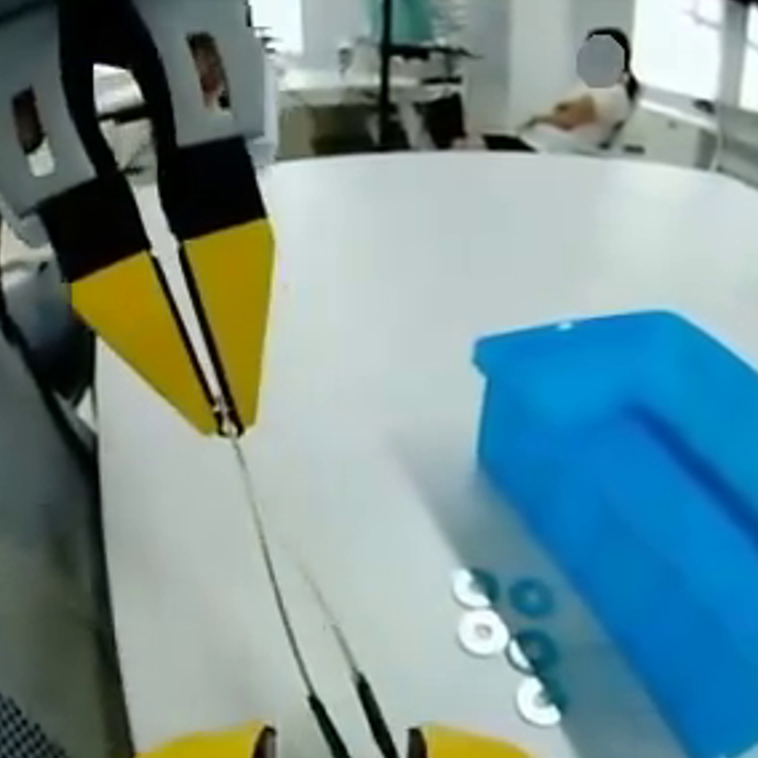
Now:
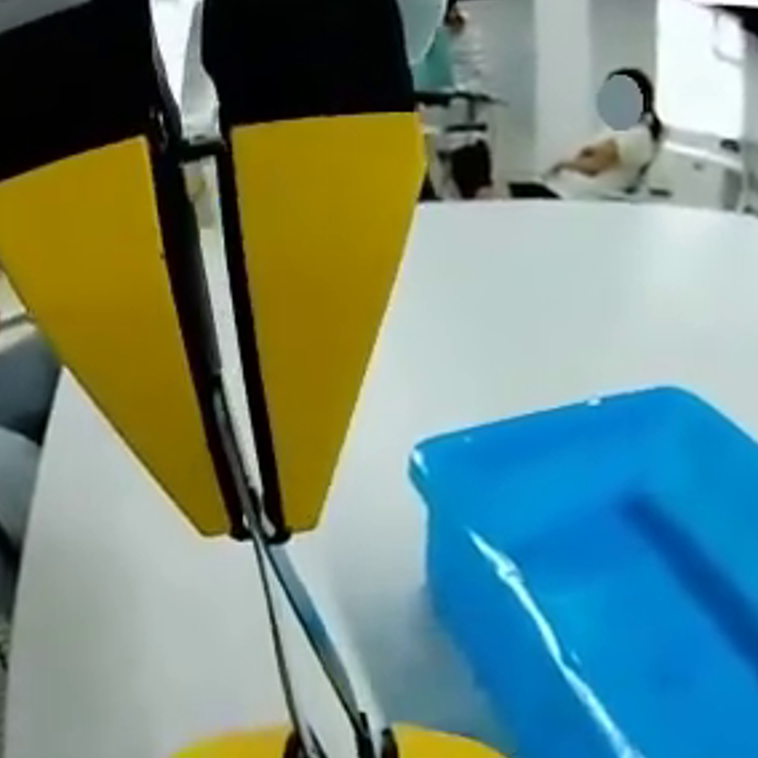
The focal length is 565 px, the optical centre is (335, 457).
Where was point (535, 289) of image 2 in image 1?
[531, 233]
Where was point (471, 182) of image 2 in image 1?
[445, 134]
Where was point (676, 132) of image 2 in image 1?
[652, 91]
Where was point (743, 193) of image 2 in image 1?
[716, 153]
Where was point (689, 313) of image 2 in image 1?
[671, 260]
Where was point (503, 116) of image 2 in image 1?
[478, 70]
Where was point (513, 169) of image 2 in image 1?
[487, 122]
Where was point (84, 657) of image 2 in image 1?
[181, 540]
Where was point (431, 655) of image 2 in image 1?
[491, 519]
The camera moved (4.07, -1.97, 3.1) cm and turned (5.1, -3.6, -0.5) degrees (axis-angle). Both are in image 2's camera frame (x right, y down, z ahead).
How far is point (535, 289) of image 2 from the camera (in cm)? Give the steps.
In image 1: (531, 233)
Lens distortion: too large to triangulate
Depth ≈ 41.7 cm
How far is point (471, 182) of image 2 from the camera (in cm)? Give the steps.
In image 1: (445, 134)
Lens distortion: too large to triangulate
Depth ≈ 225.4 cm
